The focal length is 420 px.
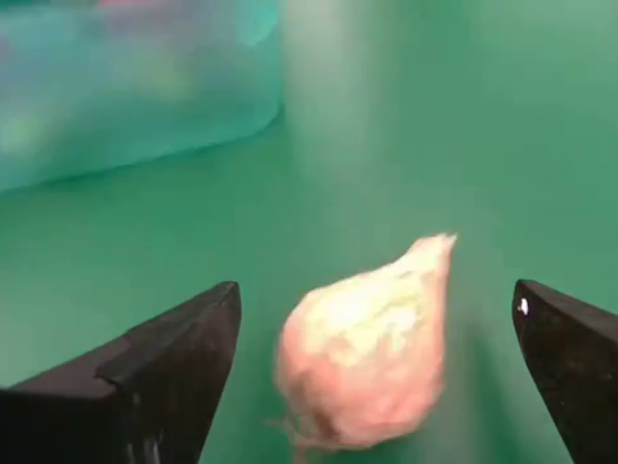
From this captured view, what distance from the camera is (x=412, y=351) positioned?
0.106 m

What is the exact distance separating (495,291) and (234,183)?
105 millimetres

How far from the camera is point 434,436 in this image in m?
0.119

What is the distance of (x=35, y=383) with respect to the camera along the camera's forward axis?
0.209ft

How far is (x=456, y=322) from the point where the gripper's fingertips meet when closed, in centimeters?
4.1

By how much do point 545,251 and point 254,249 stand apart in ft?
0.342

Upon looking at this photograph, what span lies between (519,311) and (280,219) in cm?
8.9

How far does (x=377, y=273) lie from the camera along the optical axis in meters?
0.121

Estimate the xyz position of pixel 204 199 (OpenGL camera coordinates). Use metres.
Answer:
(-0.041, 0.013, -0.166)

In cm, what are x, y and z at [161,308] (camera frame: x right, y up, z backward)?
(-5.1, -2.7, -14.8)

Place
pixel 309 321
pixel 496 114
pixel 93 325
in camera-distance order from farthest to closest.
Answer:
pixel 496 114 → pixel 93 325 → pixel 309 321

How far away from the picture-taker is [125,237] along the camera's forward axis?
0.162 meters

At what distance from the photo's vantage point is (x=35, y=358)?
14.5cm

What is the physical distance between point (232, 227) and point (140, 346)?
3.48 inches

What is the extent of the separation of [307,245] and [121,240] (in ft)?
0.232

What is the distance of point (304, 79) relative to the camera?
0.191 metres

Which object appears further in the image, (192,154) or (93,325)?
(192,154)

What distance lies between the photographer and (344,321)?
107mm

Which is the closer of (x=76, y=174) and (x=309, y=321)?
(x=309, y=321)

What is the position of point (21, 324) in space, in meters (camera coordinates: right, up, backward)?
(-0.100, -0.032, -0.152)

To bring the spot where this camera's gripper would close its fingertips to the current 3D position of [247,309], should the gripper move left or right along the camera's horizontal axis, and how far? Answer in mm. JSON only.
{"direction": "left", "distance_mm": 39}

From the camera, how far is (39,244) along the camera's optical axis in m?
0.164

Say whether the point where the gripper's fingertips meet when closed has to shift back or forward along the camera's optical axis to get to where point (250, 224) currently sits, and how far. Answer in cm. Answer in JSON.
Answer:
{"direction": "forward", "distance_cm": 5.1}

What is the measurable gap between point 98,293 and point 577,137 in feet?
0.640

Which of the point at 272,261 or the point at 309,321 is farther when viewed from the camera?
the point at 272,261

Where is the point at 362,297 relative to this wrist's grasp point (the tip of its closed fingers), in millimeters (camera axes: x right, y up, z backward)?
(-4, 1, -4)

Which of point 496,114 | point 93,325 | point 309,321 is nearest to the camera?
point 309,321
